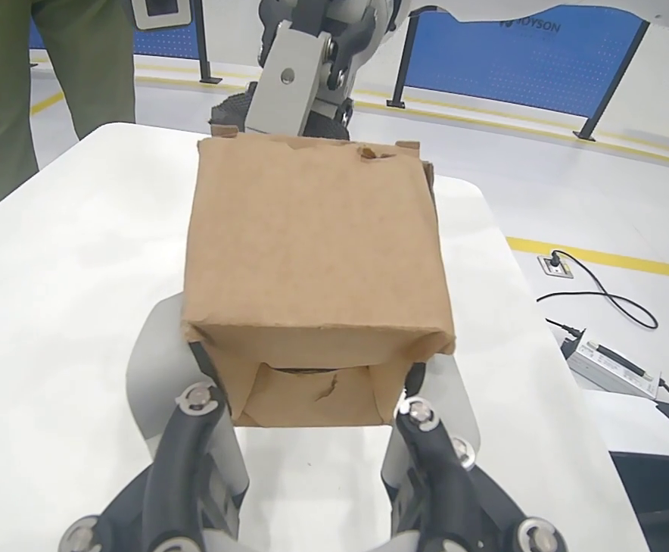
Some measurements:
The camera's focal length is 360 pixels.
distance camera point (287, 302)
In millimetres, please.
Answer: It's 92 mm away.
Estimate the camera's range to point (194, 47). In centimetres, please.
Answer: Roughly 273.6 cm.
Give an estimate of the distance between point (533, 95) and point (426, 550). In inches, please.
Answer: Around 135.6 in, point to point.
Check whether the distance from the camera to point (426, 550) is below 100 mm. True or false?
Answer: true
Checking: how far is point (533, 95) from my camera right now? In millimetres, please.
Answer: That's 2863 mm.
